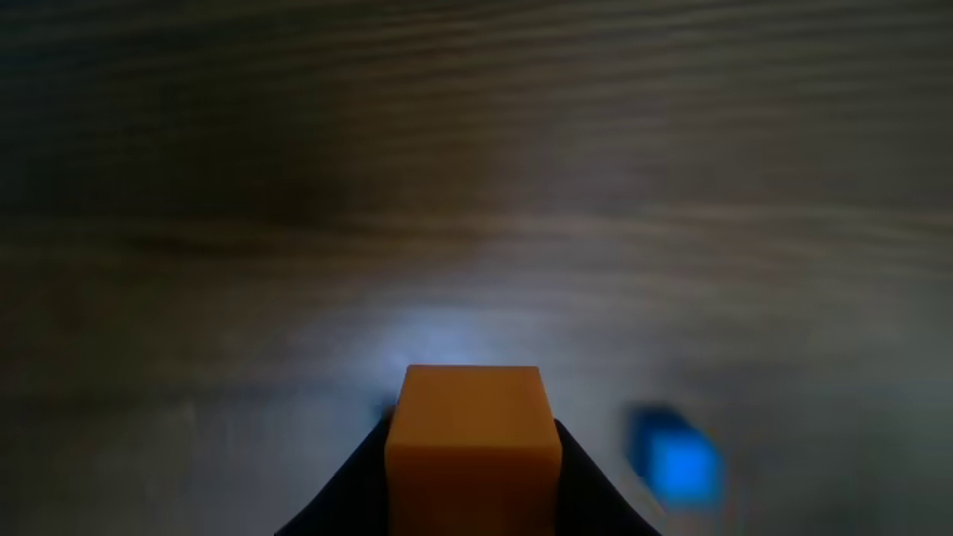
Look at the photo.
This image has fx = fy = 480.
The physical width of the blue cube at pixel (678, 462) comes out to 35 millimeters.
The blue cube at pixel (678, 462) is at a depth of 213 millimeters.
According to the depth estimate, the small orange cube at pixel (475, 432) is 71 millimeters from the camera.
